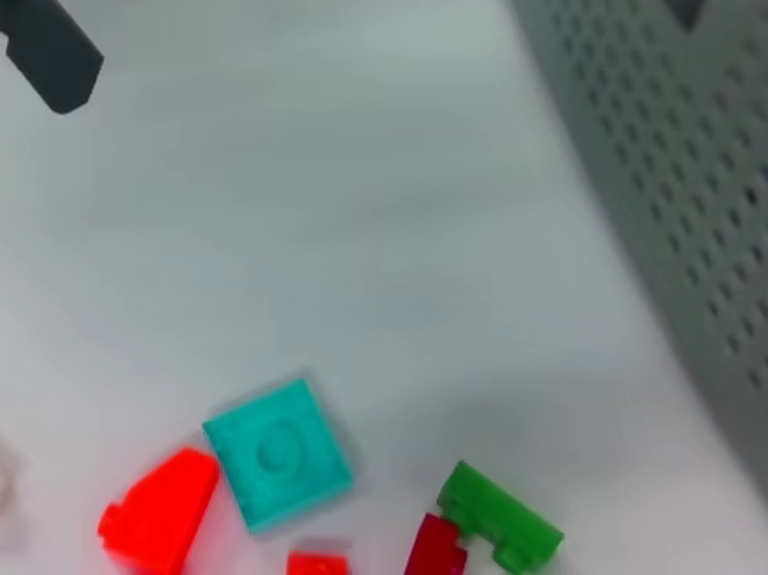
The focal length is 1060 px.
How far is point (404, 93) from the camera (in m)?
0.359
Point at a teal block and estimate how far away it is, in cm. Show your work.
Position in the image: (277, 451)
Opposite edges: (254, 402), (304, 510)
Apparent size = sqrt((304 - 254)^2 + (510 - 402)^2) = 119 px
Real size ≈ 3.2 cm
Depth = focal length * real size / apparent size = 1060 * 3.2 / 119 = 28.5 cm
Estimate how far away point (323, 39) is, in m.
0.372
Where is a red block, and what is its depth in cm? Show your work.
Position in the image: (149, 530)
Opposite edges: (128, 494), (198, 523)
Apparent size = sqrt((198 - 128)^2 + (523 - 494)^2) = 76 px
Real size ≈ 2.0 cm
Depth = focal length * real size / apparent size = 1060 * 2.0 / 76 = 27.9 cm
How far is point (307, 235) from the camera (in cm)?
33.0
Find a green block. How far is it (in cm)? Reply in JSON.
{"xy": [472, 500], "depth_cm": 27.7}
